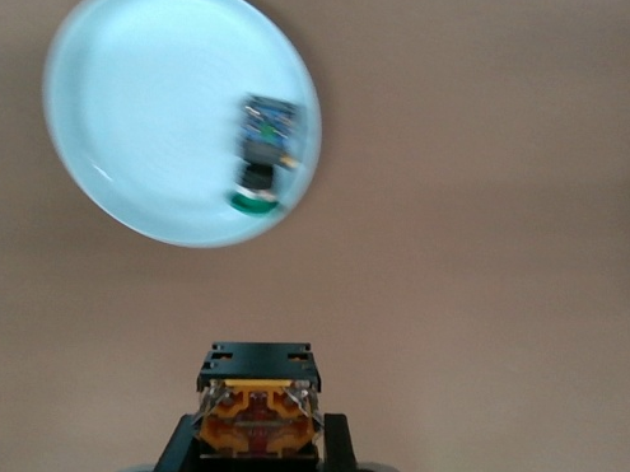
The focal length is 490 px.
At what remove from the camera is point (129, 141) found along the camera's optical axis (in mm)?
359

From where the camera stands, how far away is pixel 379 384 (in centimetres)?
47.0

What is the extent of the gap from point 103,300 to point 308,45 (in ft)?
0.909

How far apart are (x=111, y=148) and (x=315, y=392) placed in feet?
0.952

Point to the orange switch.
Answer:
[257, 412]

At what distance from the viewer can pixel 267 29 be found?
0.316m

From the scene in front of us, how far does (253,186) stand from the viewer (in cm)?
34.6

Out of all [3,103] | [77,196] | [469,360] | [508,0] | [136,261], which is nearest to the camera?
[508,0]

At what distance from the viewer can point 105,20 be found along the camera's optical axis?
12.49 inches

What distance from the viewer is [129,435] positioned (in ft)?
1.661

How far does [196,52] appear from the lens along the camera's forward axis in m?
0.330

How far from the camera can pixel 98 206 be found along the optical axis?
386 millimetres

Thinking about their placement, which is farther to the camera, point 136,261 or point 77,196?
point 136,261

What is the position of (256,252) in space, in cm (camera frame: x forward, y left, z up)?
(40.5, 4.8, -1.4)

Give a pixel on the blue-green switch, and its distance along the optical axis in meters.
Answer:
(265, 154), 0.335 meters

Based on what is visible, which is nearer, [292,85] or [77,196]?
[292,85]

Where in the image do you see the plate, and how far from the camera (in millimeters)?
(139, 97), 344 millimeters

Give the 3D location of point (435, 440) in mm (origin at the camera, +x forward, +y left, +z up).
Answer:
(506, -125, -212)

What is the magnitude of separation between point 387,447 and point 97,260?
344mm

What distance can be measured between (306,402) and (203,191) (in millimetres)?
268
